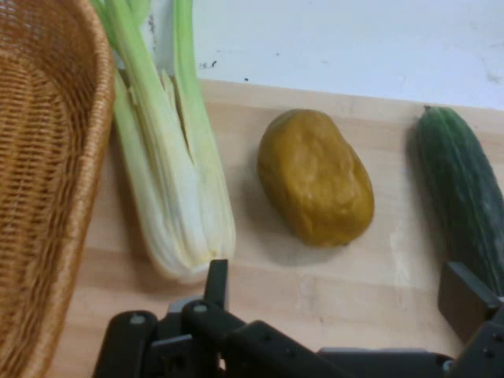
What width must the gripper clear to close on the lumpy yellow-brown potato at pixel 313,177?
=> ~6.0 cm
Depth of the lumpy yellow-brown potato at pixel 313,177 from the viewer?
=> ~28.4 cm
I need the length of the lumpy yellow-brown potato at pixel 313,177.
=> ~9.0 cm
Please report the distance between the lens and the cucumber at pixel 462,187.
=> ~29.6 cm
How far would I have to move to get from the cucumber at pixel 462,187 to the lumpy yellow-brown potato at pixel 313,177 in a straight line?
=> ~9.4 cm
